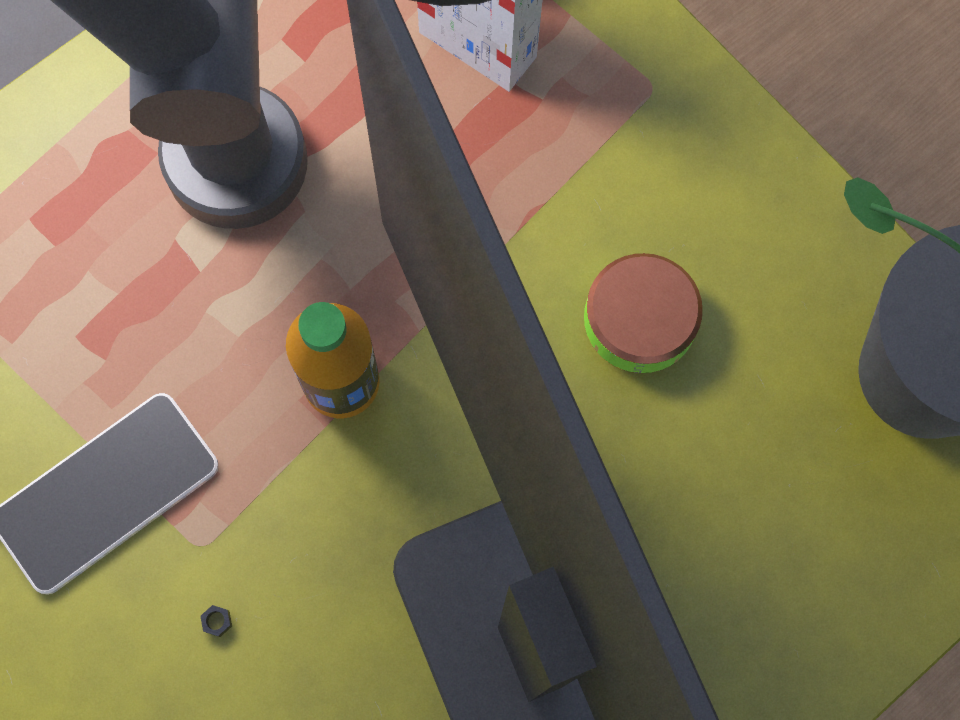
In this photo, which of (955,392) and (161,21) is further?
(955,392)

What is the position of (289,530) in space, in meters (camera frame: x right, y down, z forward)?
(-0.138, 0.123, 1.000)

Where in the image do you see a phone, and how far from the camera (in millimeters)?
[104,493], 997 millimeters

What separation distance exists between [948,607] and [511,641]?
334mm

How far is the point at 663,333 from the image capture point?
1006 mm

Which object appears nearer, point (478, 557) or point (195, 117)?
point (195, 117)

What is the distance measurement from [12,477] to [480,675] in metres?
0.369

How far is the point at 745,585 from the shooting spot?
993 mm

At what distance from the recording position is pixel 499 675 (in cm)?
96.5

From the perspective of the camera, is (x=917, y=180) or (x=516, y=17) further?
(x=917, y=180)

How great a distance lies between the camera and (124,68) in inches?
43.20

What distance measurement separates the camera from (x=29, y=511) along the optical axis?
0.993 m

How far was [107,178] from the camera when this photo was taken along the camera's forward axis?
1071mm

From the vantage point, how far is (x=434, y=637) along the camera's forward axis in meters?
0.971

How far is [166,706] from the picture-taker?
96.6 centimetres

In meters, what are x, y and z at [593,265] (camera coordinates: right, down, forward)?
(0.087, -0.072, 1.057)

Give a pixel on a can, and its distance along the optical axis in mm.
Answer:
[642,313], 1010 mm

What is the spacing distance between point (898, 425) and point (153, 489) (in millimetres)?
541

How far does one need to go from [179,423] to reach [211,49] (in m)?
0.286
